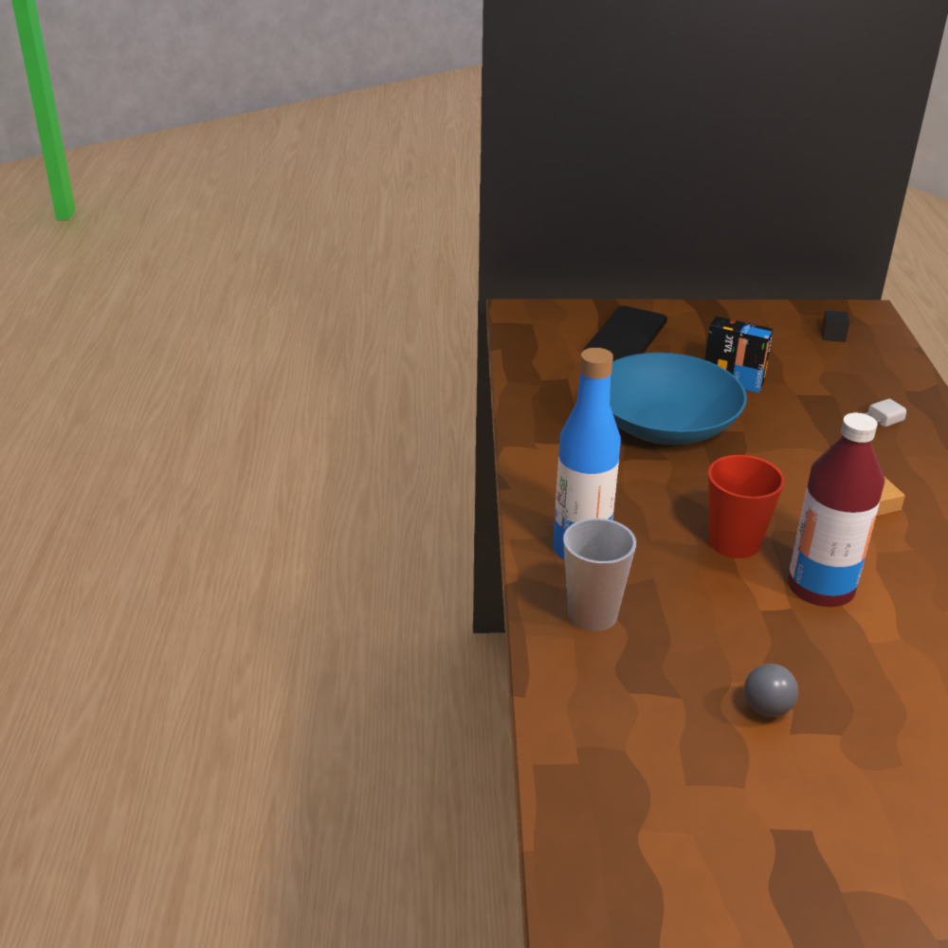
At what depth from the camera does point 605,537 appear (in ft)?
3.74

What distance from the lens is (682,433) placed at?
4.425 ft

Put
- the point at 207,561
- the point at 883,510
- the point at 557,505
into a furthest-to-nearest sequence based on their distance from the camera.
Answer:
the point at 207,561, the point at 883,510, the point at 557,505

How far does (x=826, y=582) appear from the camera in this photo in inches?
45.62

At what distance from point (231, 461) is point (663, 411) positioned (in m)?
1.39

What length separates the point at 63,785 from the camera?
1875 millimetres

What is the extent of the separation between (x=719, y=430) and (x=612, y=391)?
0.518ft

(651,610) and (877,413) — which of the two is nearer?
(651,610)

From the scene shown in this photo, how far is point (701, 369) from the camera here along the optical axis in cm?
148.2

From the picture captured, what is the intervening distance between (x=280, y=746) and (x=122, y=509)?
0.77 m

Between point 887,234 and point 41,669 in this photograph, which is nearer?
point 887,234

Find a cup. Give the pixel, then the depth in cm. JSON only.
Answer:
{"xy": [738, 513], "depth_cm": 119.4}

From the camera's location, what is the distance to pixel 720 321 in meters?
1.50

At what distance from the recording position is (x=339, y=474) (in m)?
2.58

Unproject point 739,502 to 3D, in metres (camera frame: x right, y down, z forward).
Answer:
(0.267, 0.029, 1.184)

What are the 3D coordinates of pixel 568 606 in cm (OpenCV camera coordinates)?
(9.2, 12.9, 115.0)

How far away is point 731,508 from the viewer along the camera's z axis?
1.19m

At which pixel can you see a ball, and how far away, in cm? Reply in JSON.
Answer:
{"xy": [771, 690], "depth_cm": 102.6}

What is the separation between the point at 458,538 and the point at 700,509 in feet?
3.73
